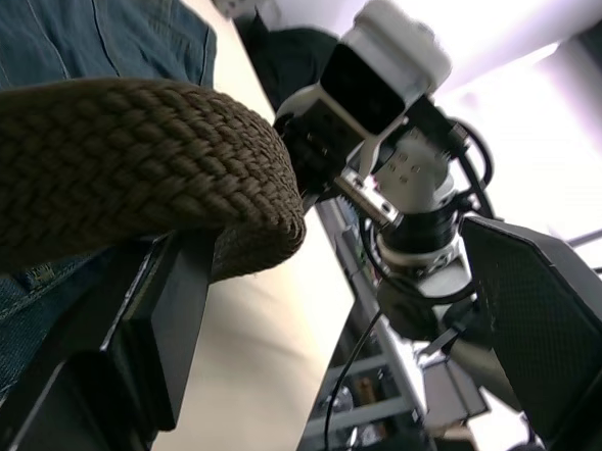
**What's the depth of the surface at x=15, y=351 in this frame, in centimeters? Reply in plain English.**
Looks like 15.5 cm.

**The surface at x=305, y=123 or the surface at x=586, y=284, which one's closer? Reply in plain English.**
The surface at x=586, y=284 is closest.

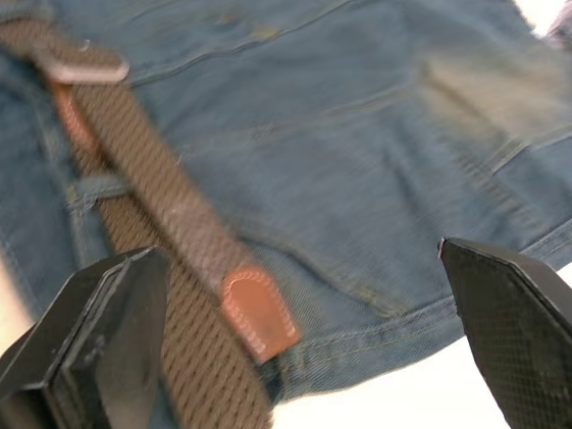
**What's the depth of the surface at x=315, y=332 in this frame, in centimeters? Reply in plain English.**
Looks like 17.8 cm.

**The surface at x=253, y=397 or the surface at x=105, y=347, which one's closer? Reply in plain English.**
The surface at x=105, y=347 is closest.

